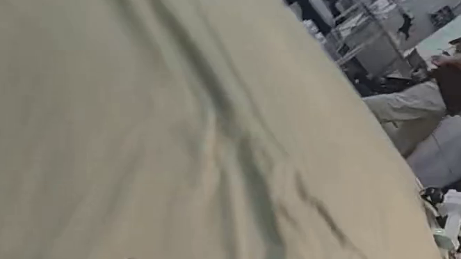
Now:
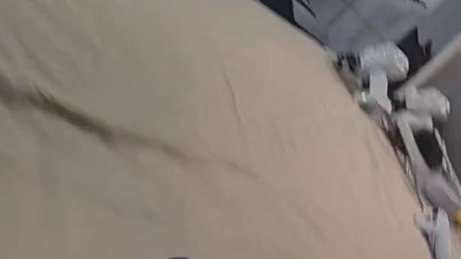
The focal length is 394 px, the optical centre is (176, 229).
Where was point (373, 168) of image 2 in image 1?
out of view
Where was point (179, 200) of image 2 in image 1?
out of view
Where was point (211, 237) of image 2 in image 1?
out of view
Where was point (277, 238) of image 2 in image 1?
out of view
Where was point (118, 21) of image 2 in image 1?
[330, 142]
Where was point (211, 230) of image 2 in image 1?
out of view
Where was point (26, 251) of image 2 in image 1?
out of view
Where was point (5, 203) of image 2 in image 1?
out of view
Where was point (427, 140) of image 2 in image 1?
out of view
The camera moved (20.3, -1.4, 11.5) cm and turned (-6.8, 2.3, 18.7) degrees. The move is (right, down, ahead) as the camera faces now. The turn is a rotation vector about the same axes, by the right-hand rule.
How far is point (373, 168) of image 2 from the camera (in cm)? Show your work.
In image 1: out of view, so can't triangulate
Depth ≈ 63.9 cm
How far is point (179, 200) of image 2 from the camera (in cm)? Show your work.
In image 1: out of view, so can't triangulate
Depth ≈ 29.0 cm
